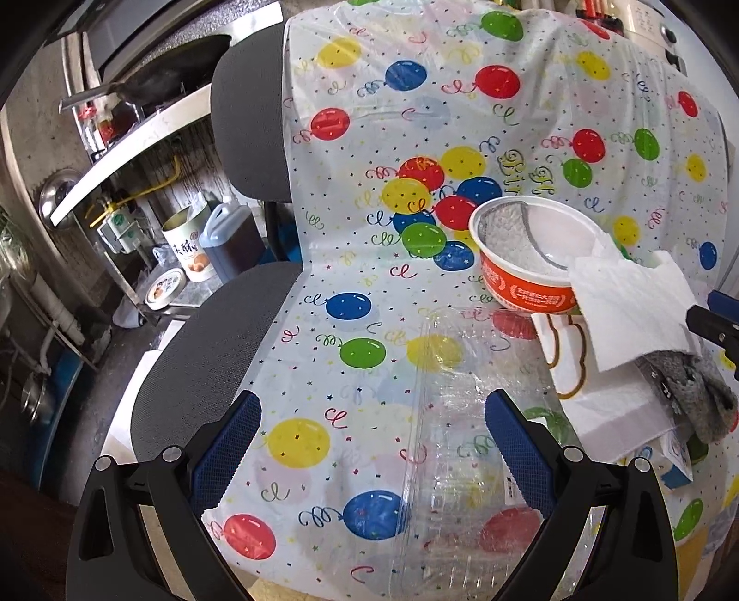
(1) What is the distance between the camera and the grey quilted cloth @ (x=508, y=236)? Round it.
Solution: approx. 28cm
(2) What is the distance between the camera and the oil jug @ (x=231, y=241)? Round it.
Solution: approx. 76cm
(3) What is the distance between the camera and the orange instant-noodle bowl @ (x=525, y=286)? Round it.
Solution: approx. 21cm
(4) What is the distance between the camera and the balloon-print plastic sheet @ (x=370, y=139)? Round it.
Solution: approx. 27cm
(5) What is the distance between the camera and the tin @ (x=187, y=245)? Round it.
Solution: approx. 88cm
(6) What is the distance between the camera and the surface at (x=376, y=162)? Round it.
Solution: approx. 29cm
